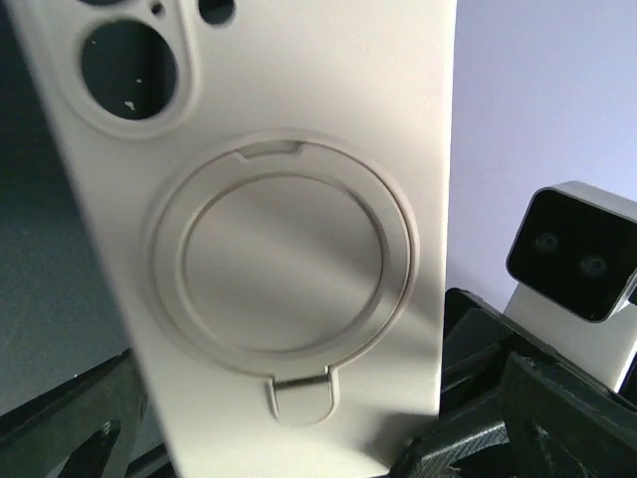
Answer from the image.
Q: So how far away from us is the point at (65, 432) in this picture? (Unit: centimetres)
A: 6.8
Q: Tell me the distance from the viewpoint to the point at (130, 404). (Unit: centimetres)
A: 8.9
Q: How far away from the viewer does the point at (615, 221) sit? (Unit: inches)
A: 5.2
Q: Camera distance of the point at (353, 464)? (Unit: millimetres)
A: 112
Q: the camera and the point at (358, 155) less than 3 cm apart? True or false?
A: False
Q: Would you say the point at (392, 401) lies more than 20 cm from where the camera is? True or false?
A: False
